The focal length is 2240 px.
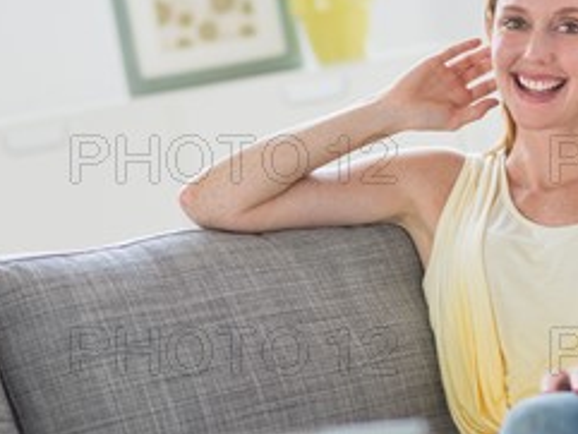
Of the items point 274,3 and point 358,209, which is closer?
point 358,209

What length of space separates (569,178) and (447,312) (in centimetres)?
23

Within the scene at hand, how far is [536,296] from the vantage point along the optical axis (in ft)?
9.02

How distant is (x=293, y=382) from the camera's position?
2.72 meters

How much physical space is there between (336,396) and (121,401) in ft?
0.92

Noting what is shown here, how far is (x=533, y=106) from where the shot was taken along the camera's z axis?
2.80 metres

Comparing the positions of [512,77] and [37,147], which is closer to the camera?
[512,77]

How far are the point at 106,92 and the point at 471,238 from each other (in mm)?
2227

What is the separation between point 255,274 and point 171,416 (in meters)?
0.25

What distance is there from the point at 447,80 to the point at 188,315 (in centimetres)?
52

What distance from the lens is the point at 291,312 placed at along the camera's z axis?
2.78 metres

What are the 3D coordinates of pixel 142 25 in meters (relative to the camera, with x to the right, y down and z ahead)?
(-0.30, -0.39, 4.61)

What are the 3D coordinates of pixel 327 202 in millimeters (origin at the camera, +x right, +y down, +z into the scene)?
(49, -19, 2890)

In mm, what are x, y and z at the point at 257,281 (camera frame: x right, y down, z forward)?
(-39, 81, 2797)

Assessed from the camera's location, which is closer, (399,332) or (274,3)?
(399,332)

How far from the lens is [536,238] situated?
2783 millimetres

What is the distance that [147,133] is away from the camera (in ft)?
14.8

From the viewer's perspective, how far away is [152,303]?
2727 millimetres

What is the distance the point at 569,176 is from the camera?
112 inches

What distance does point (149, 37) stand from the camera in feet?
15.1

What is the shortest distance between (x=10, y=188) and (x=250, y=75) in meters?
0.55
